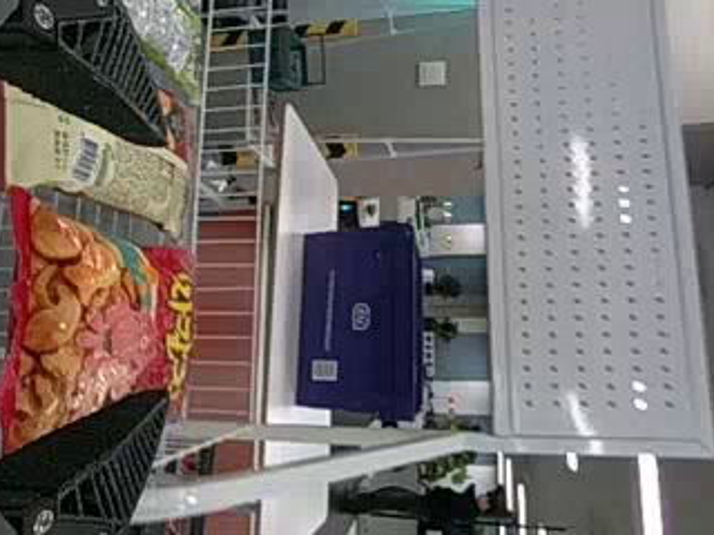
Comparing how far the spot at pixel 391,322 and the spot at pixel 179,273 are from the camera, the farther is the spot at pixel 391,322.
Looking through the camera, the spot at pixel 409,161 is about 2.48 meters away.
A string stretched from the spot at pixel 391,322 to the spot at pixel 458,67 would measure 1.55 meters.
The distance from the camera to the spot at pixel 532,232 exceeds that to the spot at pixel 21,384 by 0.18 meters.
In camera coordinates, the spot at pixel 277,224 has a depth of 1.30 meters.
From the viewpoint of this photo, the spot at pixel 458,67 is 2.31 meters away.
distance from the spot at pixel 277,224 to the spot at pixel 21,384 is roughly 1.03 meters
